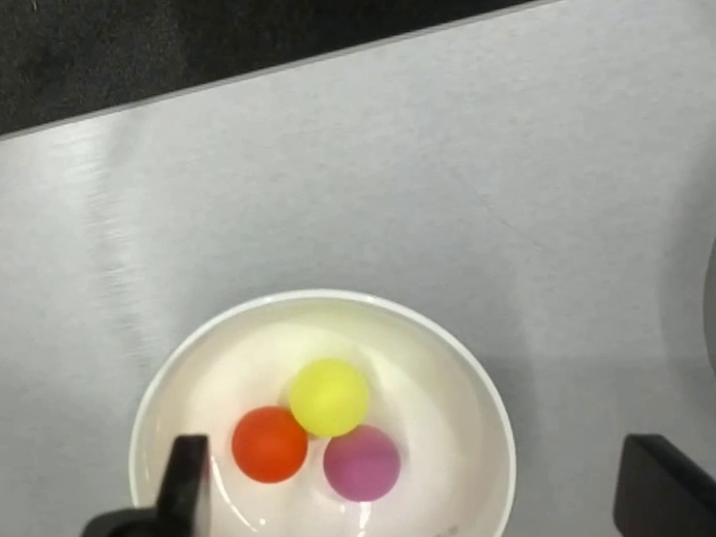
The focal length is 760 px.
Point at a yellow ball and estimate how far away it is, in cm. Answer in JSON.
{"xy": [328, 397], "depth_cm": 36.5}
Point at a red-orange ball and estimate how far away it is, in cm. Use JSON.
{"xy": [268, 445], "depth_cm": 37.4}
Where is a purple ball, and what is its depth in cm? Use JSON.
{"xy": [361, 464], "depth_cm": 37.1}
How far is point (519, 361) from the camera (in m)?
0.397
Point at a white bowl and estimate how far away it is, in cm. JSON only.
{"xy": [442, 412], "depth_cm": 38.1}
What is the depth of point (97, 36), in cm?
106.7
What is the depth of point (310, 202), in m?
0.379
